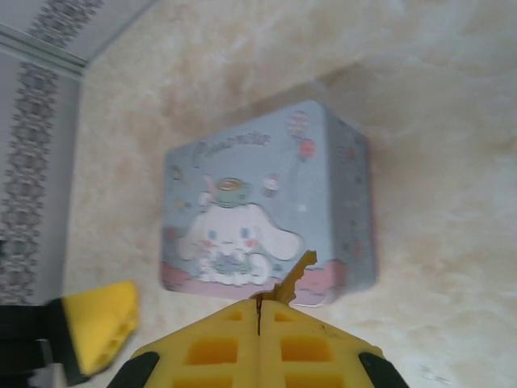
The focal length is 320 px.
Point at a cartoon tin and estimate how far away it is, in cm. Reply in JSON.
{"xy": [266, 203], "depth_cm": 21.5}
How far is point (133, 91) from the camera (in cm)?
53.1
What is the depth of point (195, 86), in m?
0.415
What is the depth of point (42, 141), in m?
0.685
